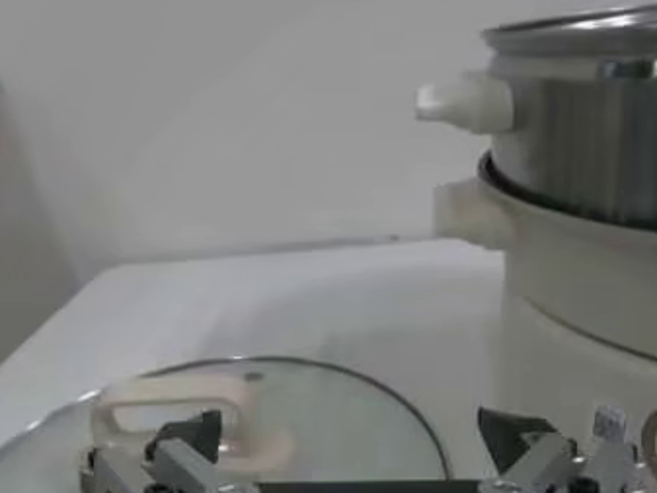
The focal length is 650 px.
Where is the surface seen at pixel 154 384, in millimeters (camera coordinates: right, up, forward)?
(-93, -74, 338)

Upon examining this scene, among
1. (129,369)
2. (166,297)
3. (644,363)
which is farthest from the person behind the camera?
(166,297)

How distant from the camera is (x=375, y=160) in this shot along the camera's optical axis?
69.7 centimetres

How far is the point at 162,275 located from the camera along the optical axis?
2.293ft

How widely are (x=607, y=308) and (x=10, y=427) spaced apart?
0.391 metres

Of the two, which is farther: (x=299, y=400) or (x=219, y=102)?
(x=219, y=102)

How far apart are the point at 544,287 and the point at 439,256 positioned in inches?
13.93

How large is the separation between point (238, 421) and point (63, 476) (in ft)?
0.434

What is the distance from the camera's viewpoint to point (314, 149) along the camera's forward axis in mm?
697

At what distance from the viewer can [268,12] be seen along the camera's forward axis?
2.153 ft

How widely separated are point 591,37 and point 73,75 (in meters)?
0.587

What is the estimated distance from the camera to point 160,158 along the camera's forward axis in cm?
71.1

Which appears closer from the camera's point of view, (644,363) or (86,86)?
(644,363)

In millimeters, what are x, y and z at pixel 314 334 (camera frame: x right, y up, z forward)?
(-12, -72, 527)

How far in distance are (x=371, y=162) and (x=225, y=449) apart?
42.2cm

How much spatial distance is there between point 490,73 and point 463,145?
1.190ft

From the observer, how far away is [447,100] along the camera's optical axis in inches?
12.37

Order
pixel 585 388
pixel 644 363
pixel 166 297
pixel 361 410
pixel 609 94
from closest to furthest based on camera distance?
pixel 609 94
pixel 644 363
pixel 585 388
pixel 361 410
pixel 166 297

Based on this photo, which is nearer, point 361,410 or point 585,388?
point 585,388

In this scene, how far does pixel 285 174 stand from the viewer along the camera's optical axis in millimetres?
709

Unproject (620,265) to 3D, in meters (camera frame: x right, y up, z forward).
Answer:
(0.118, -0.008, 0.262)

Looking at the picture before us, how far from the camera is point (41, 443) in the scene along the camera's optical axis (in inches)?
16.34

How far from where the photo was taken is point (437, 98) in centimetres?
31.9
